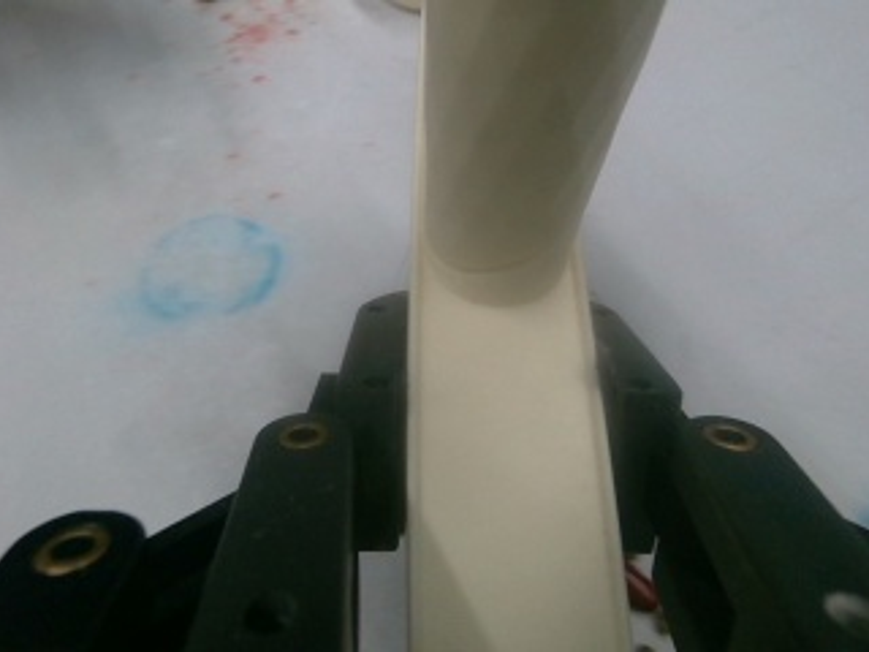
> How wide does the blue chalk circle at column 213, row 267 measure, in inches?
1.9 inches
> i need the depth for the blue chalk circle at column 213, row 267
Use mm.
204 millimeters
